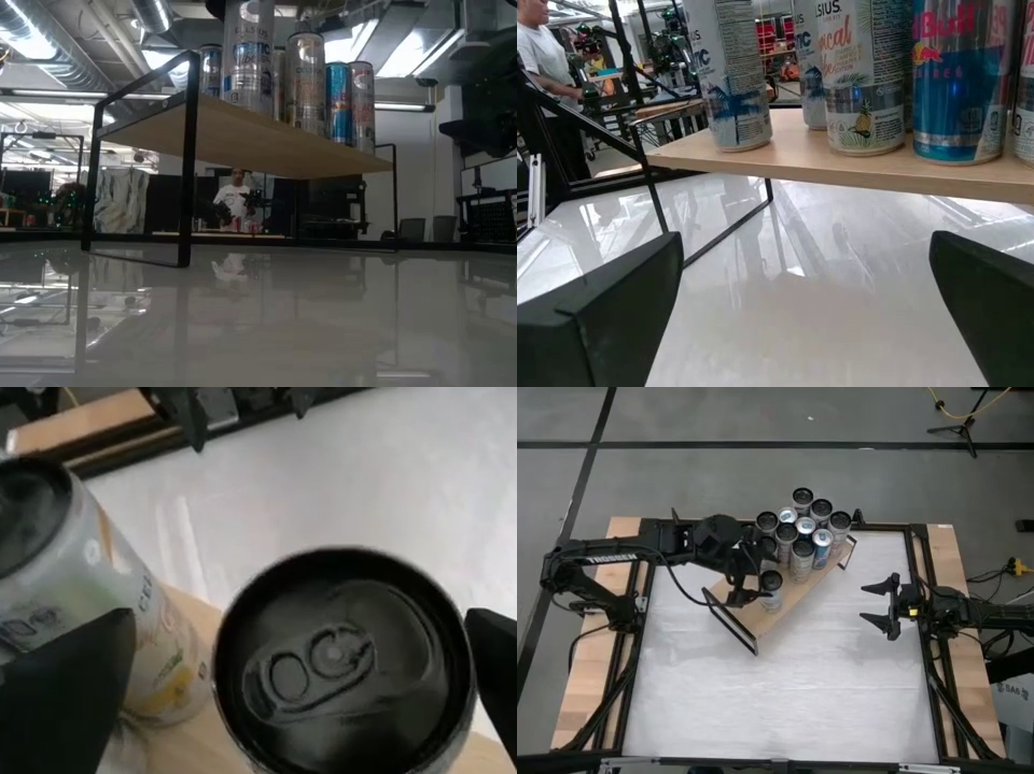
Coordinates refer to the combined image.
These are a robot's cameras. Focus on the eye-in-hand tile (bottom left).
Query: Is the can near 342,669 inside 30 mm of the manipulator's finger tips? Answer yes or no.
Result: Yes.
